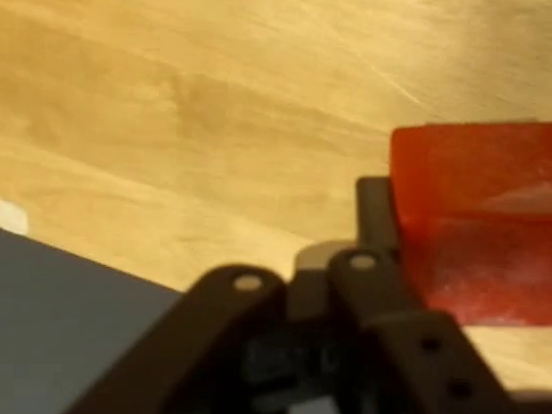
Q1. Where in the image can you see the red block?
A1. (x=498, y=222)

